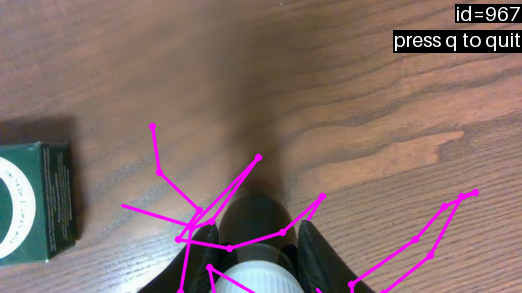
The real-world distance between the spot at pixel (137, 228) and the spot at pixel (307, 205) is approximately 108 mm.
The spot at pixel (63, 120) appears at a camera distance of 160 mm.
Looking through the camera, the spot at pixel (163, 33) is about 163 mm away.
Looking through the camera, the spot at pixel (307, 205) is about 171 mm away.
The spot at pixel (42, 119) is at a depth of 159 mm.
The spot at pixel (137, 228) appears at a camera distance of 164 mm.
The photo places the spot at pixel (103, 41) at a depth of 161 mm.
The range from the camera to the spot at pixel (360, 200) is 173 mm.
